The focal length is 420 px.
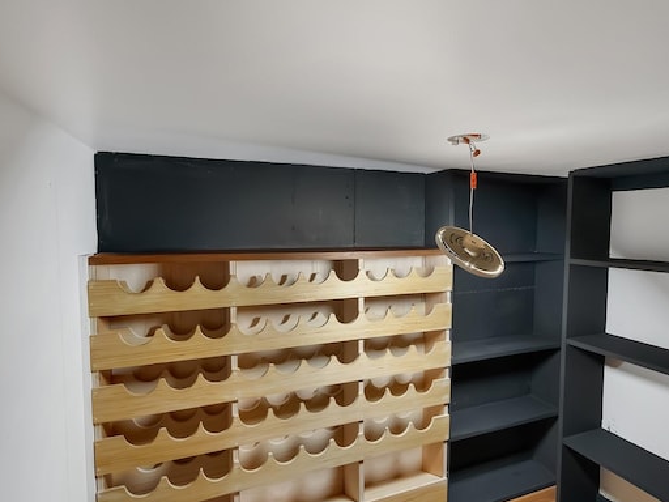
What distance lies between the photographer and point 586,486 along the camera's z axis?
77.0 inches

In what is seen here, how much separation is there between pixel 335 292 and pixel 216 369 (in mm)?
582

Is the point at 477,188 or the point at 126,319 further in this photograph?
the point at 477,188

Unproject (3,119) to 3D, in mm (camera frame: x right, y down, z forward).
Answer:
(-621, -247, 837)

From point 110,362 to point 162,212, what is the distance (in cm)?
59

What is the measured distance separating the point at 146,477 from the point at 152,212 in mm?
1025

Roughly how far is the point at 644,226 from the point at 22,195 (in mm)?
2223

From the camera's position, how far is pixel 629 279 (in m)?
1.87

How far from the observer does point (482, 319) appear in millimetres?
2251

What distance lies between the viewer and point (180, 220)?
5.63 ft

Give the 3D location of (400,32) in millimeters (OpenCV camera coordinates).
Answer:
(88, -289, 549)

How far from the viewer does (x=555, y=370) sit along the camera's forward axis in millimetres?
2217

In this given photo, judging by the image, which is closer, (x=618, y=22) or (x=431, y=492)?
(x=618, y=22)

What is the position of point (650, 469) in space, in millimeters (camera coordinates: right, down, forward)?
(1306, 906, 1613)

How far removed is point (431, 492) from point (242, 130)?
1761 millimetres

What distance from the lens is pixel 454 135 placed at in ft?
3.92

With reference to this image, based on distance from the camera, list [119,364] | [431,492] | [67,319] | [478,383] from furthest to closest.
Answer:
[478,383] > [431,492] > [119,364] > [67,319]

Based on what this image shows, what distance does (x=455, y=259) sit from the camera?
3.88ft

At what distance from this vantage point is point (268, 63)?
68cm

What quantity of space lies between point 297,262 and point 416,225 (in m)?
0.68

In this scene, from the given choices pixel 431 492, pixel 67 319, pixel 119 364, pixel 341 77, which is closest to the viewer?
pixel 341 77

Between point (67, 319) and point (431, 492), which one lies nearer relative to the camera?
point (67, 319)

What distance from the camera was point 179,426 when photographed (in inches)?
65.6
